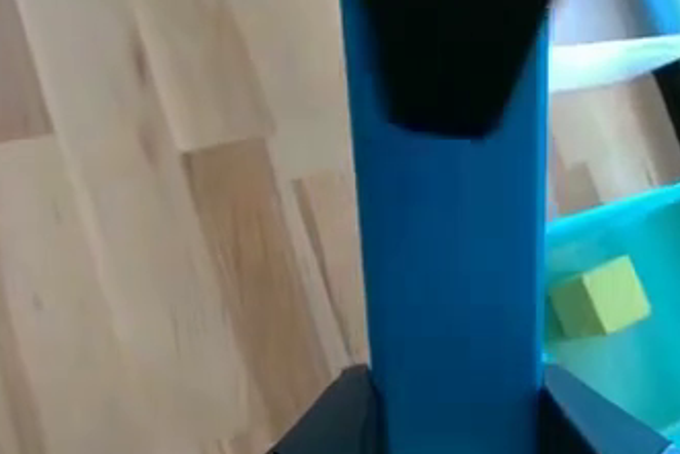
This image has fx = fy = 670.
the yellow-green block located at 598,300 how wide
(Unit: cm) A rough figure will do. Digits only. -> 3
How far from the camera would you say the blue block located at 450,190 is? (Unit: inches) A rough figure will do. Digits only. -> 3
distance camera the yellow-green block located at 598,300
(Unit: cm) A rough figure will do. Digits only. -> 31
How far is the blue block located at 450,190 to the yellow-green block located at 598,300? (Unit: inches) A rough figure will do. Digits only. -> 10
